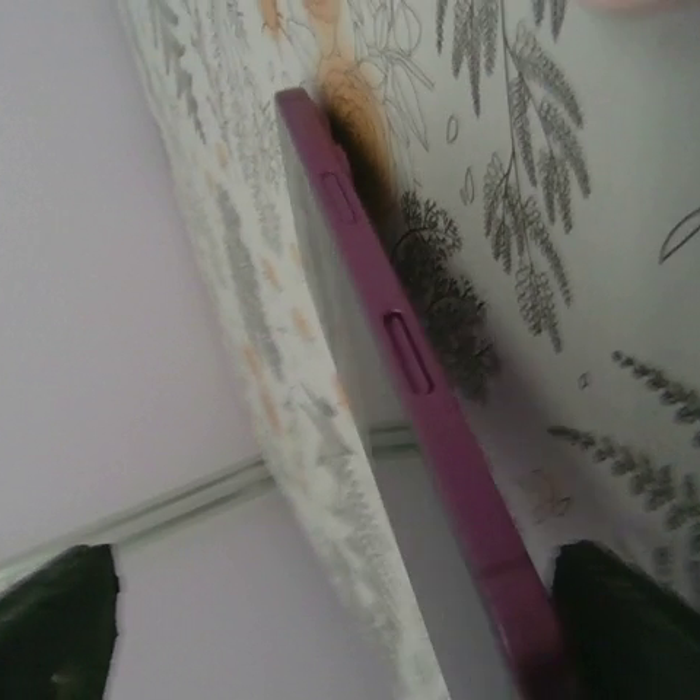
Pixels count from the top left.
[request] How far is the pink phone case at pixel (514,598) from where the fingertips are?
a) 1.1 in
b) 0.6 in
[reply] a
